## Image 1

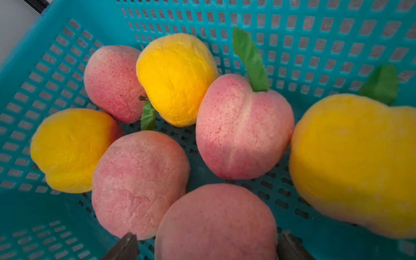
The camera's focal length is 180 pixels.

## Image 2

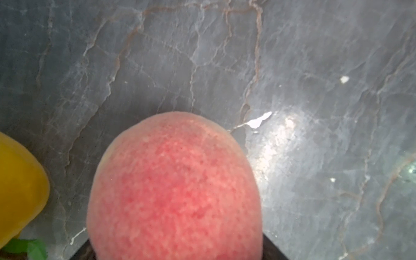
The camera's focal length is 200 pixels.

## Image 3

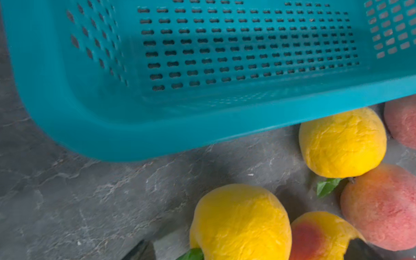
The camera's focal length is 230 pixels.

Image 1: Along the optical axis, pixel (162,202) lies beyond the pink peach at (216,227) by 0.036 m.
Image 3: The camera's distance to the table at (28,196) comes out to 0.178 m.
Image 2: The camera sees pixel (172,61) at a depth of 0.119 m.
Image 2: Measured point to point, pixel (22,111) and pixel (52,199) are 0.055 m apart.
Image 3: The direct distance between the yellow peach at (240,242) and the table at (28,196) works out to 0.142 m.
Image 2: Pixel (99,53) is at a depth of 0.112 m.
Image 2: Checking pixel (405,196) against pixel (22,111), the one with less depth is pixel (22,111).
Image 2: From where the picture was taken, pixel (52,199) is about 0.118 m away.
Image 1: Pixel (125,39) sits 0.204 m from the camera.
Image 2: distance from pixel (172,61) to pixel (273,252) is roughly 0.100 m
